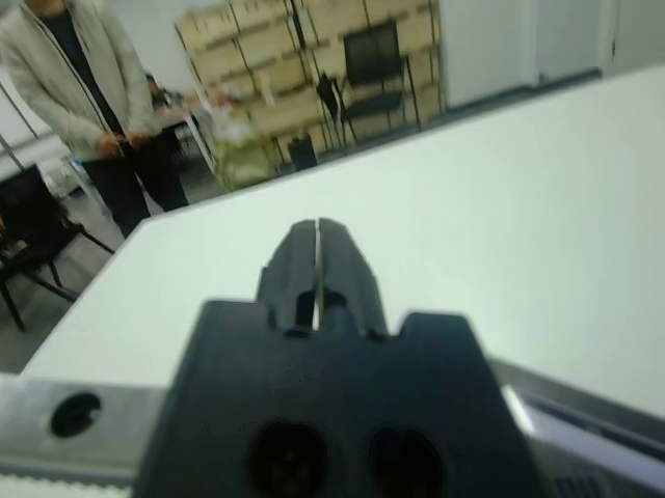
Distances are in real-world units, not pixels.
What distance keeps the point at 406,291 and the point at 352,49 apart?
2438mm

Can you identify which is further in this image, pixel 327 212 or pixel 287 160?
pixel 287 160

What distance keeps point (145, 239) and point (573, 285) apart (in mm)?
659

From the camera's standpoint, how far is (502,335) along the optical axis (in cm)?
22.8

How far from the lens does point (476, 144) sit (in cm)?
48.5

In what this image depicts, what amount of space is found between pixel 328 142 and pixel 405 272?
251.9 cm

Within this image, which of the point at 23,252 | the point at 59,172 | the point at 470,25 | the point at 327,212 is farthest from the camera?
the point at 59,172

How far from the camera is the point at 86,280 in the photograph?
2127mm

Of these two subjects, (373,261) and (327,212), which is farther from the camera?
(327,212)

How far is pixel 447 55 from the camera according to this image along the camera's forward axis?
7.731 ft

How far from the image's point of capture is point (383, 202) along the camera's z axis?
17.24 inches

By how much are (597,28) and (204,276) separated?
10.440 ft

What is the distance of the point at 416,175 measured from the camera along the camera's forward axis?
471 mm

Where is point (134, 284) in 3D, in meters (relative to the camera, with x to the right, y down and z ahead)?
(-0.281, 0.055, 0.480)

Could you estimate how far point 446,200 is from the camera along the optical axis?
391 mm

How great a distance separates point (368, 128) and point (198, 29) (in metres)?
1.550

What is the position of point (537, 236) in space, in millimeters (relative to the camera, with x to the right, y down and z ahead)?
(217, -14, 296)

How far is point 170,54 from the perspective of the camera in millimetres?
3108

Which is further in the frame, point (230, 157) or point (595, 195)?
point (230, 157)

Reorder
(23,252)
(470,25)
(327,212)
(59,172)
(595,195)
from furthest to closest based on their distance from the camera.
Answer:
(59,172)
(470,25)
(23,252)
(327,212)
(595,195)

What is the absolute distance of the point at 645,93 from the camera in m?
0.442

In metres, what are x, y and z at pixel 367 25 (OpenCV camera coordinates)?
(0.403, -1.707, 2.316)

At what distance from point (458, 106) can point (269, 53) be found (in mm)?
1632
